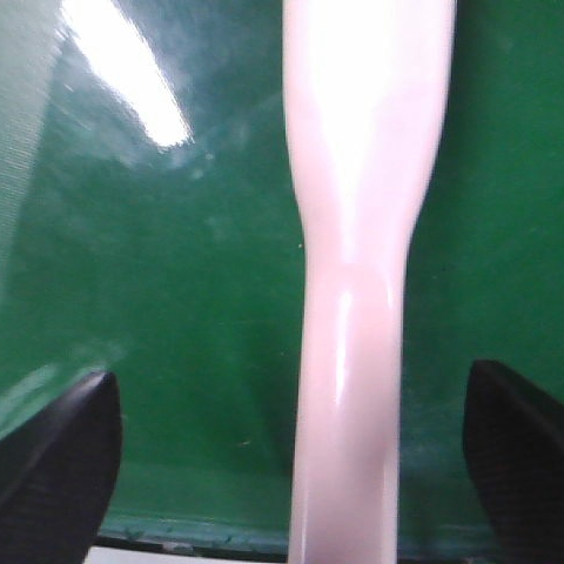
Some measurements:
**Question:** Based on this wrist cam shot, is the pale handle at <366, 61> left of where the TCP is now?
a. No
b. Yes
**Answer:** a

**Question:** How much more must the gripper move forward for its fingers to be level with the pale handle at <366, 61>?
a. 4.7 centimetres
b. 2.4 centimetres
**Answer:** a

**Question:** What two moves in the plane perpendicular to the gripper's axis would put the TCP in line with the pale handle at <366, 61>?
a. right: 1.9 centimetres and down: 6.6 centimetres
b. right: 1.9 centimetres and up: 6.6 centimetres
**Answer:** b

